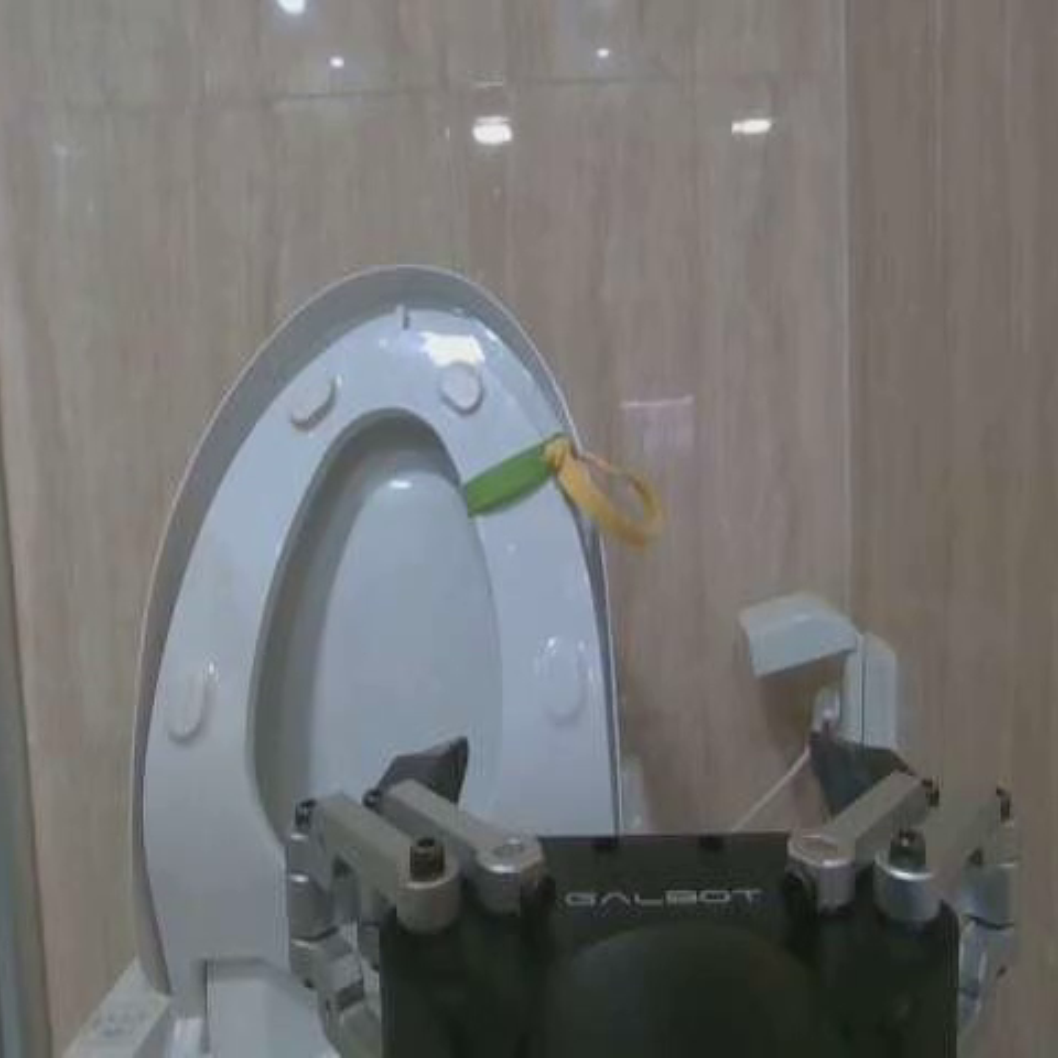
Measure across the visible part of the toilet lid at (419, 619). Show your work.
True span ≈ 36.5 cm
Endpoints: (144, 636), (606, 609)
Apparent span = √((606 - 144)² + (636 - 609)²) = 463 px
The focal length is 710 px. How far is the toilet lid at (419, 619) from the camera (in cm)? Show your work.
Depth = focal length · true span / apparent span = 710 · 36.5 / 463 = 56.0 cm
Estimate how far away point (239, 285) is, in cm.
87.7
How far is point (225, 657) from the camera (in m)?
0.555
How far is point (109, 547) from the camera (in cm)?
88.2
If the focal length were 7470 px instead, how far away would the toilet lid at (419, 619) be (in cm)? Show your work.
Depth = focal length · true span / apparent span = 7470 · 36.5 / 463 = 588.9 cm
